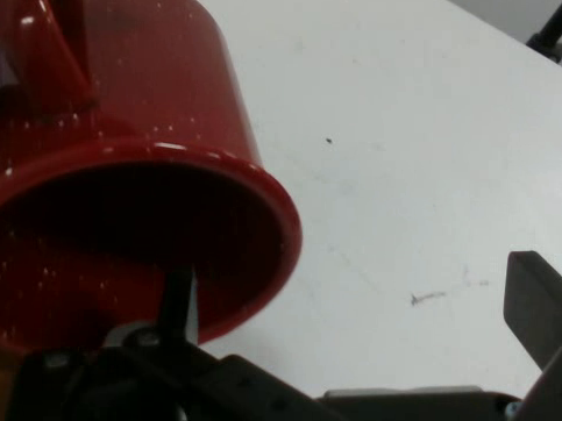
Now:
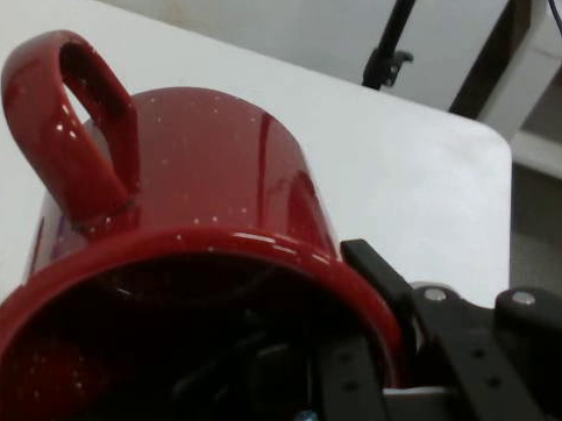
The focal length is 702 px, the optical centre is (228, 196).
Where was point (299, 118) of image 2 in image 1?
[470, 68]
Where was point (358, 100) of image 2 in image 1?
[537, 69]
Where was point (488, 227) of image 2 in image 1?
out of view
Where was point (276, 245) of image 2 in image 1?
moved
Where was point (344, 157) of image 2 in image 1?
[519, 124]
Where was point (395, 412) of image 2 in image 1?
on the gripper
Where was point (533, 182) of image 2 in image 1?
out of view
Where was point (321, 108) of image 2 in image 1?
[496, 66]
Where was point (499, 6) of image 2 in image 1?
out of view
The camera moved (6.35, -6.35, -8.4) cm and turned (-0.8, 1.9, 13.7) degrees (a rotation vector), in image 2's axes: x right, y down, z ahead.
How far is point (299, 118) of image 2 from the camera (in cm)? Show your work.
Same point in image 1: (470, 68)
Lens distortion: small
Corrected for the turn = (470, 68) rotated by (0.8, -1.9, -13.7) degrees = (407, 9)
Disparity in y = 9 - 118 = -109 px
Pixels from centre = 9 - 196 = -187 px
Depth = (focal length * move down - pixels from centre * move ahead) / disparity = (702 * (-6.35) - (-187) * (-8.4)) / (-109) = (-4457.7 - 1570.8) / (-109) = -6028.5 / (-109) = 55.3 cm
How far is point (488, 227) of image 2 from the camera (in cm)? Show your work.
Same point in image 1: out of view, so can't triangulate
Depth by eye ≈ 51.9 cm
